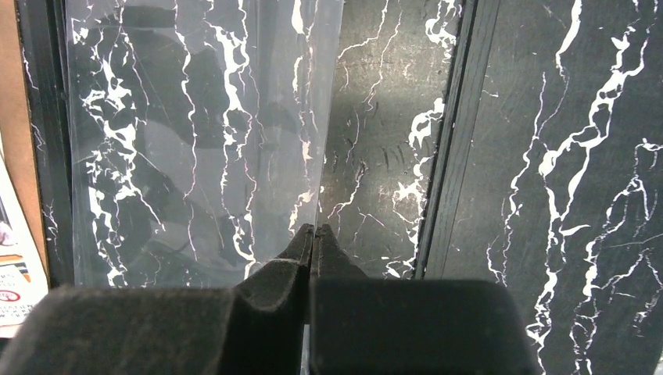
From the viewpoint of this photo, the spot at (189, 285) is 32.0 centimetres away.
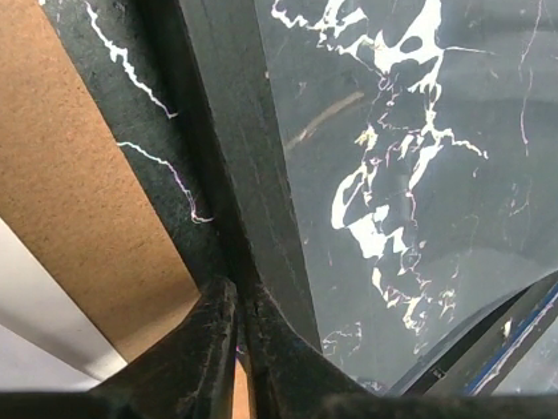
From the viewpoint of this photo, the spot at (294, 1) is 12.8 centimetres away.
